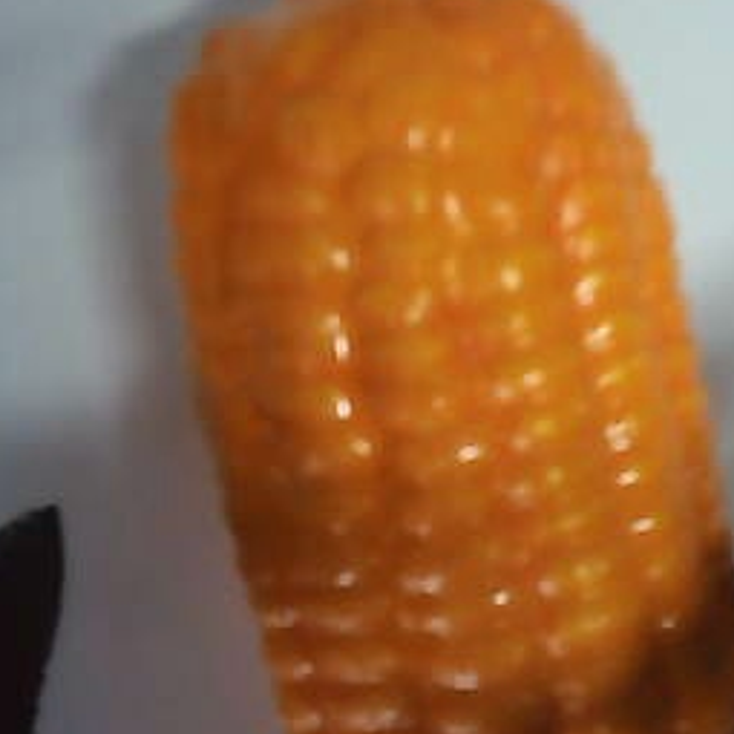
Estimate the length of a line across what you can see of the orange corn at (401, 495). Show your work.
Real span ≈ 4.9 cm
Opposite edges: (231, 529), (709, 435)
Span in the image = sqrt((709 - 231)^2 + (529 - 435)^2) = 487 px
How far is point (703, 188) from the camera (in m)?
0.177
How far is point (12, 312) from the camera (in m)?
0.160
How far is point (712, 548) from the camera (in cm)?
12.7
